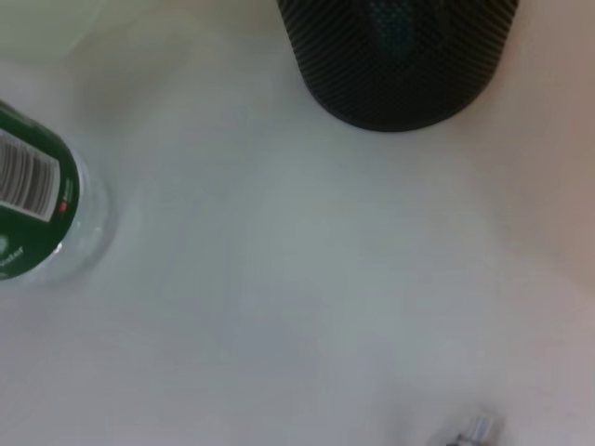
- Point x=139, y=38 or point x=564, y=79, which one's closer?
- Point x=564, y=79 is closer to the camera.
- From point x=197, y=134, how far is point x=180, y=239?
- Best guess: 1.7 in.
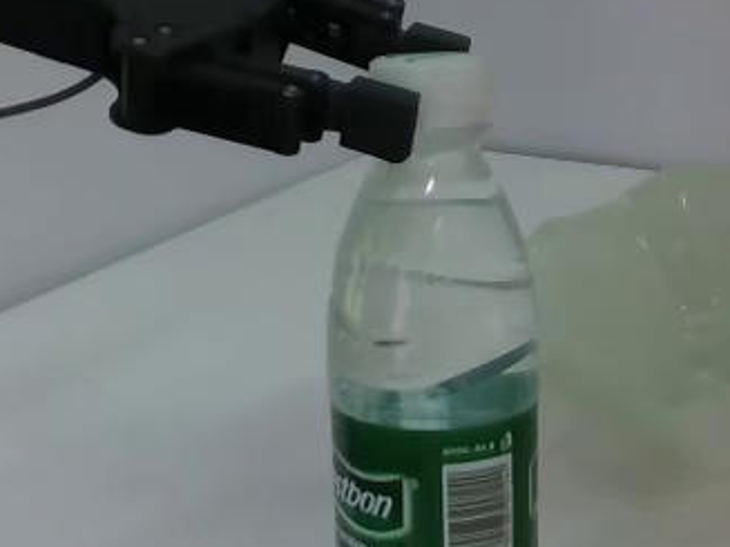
- Point x=561, y=110 or point x=380, y=510, which one's closer?
- Point x=380, y=510 is closer to the camera.
- From point x=61, y=175, how far is the bottle at x=431, y=449?
- Best guess: 23.8 in.
